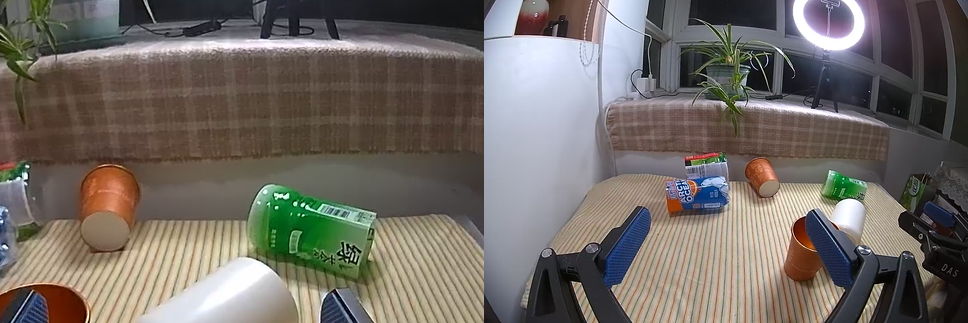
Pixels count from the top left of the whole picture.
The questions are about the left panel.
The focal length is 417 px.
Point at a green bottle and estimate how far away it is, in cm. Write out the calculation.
Pixel: (310, 240)
Edge pixels: (301, 263), (319, 198)
Apparent span = sqrt((319 - 301)**2 + (263 - 198)**2) = 67 px
Physical span ~ 6.2 cm
Depth = focal length * physical span / apparent span = 417 * 6.2 / 67 = 38.6 cm
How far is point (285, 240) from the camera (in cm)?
37.3
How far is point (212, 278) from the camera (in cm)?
26.8
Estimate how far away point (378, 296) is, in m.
0.329
